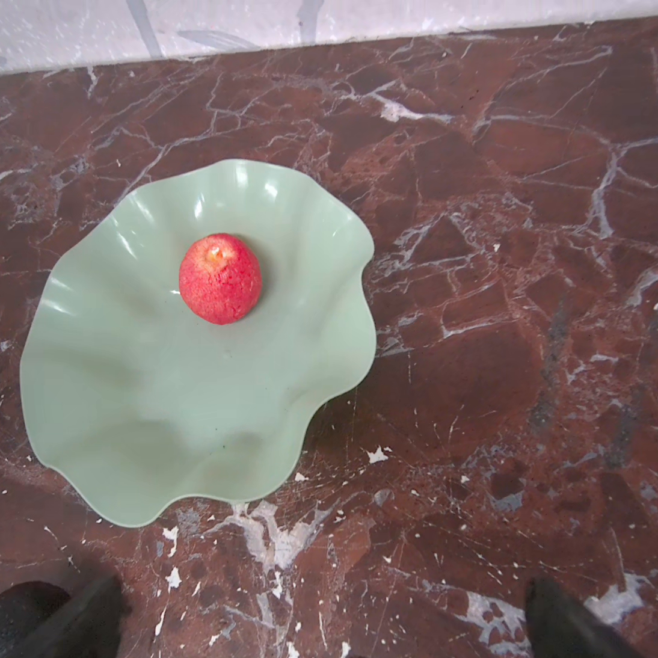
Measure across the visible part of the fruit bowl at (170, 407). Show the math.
Real size ≈ 22.0 cm
Edge pixels: (79, 493), (314, 181)
Size in pixels = √((314 − 79)² + (493 − 181)²) = 391 px
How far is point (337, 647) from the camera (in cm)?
21.9
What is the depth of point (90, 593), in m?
0.09
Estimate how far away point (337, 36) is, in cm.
45.6
